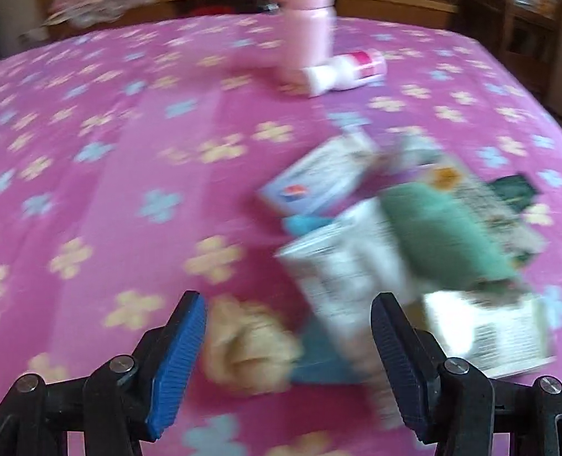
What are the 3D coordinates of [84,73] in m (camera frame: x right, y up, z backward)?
(-0.359, 0.278, -0.499)

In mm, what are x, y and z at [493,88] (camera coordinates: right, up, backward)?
(376, 244, -480)

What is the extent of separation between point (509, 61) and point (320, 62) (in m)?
1.29

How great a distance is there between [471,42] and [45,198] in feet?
2.99

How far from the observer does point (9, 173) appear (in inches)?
12.86

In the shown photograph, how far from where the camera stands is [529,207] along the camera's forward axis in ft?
0.87

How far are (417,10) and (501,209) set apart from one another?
4.616 feet

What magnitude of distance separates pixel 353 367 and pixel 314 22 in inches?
14.93

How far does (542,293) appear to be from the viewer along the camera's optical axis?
23.1 cm

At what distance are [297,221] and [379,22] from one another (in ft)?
2.21

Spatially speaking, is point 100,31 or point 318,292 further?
point 100,31

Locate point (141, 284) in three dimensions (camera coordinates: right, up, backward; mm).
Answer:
(-106, -44, -241)

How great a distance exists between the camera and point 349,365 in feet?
0.62

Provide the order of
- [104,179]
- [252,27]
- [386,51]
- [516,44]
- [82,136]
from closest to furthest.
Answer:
[104,179] → [82,136] → [386,51] → [252,27] → [516,44]

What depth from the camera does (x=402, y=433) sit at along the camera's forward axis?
0.570 ft

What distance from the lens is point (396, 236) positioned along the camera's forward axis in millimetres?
216

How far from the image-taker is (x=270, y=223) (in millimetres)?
280

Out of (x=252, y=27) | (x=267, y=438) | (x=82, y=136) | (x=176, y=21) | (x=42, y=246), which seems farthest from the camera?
(x=176, y=21)

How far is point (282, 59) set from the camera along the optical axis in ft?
1.36

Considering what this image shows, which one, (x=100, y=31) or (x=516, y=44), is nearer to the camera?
(x=100, y=31)

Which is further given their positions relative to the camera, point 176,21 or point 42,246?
point 176,21

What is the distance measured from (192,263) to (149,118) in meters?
0.23

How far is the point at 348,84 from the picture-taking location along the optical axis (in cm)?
41.1
